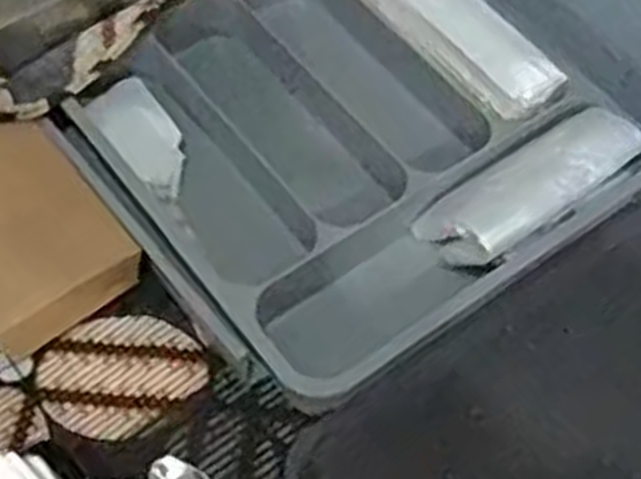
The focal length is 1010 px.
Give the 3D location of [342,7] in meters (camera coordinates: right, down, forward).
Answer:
(0.018, -0.186, 0.811)

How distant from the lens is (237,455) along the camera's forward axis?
63.6 cm

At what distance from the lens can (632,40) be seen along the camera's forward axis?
78.2cm

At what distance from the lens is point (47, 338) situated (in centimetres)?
67.1

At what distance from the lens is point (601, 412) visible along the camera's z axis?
26.01 inches

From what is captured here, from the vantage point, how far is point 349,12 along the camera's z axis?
2.657ft

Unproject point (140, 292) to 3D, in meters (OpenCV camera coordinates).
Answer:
(-0.121, 0.036, 0.692)

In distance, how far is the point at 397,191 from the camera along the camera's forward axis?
0.715 meters

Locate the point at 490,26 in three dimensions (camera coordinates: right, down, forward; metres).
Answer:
(0.125, -0.157, 0.736)

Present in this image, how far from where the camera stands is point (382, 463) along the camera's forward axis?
63.1 cm

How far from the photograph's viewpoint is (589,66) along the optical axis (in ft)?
2.726

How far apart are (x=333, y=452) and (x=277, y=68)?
1.066 feet

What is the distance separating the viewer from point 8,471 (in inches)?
20.97
